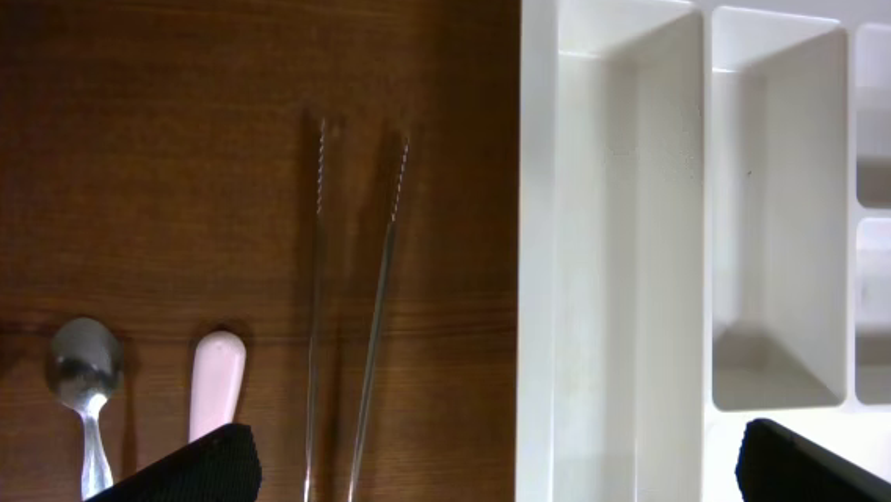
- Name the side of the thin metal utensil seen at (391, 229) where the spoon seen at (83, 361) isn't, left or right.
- right
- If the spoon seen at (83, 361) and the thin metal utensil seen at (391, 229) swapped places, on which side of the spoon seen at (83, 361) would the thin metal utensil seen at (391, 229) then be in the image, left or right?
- left
